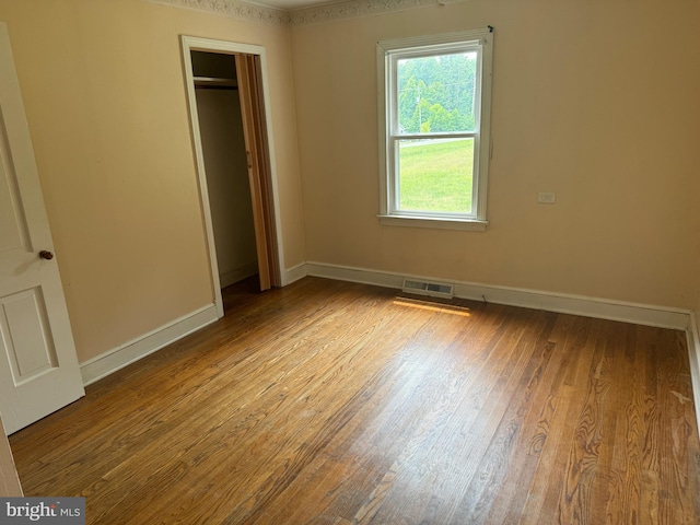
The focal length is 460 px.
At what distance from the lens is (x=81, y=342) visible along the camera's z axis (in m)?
2.95

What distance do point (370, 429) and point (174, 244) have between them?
2043 mm

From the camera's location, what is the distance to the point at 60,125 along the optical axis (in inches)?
106

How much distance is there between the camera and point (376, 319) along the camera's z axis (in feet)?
12.6

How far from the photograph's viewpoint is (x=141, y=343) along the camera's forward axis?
3.34 metres

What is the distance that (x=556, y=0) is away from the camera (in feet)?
10.8

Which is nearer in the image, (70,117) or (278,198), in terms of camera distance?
(70,117)

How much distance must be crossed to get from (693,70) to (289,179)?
333cm

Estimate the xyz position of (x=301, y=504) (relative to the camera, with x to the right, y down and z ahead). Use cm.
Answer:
(-21, 104, 198)

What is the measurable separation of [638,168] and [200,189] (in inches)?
129

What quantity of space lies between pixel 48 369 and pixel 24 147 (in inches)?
49.3

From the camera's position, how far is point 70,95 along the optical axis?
2.73 meters

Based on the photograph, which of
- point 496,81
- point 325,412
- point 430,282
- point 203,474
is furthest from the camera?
point 430,282

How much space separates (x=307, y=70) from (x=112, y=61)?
1937mm

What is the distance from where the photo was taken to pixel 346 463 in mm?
2219

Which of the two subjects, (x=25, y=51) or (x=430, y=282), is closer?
(x=25, y=51)

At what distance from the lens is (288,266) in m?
4.80

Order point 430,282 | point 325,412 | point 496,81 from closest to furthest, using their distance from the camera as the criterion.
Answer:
point 325,412 < point 496,81 < point 430,282

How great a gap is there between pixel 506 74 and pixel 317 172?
198 cm

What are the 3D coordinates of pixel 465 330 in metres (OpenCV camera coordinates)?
(0.89, 0.53, 3.56)

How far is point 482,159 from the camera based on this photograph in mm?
3828

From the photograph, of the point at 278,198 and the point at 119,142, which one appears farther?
the point at 278,198

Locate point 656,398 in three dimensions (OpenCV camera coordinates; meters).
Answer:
(1.73, 0.77, 2.60)
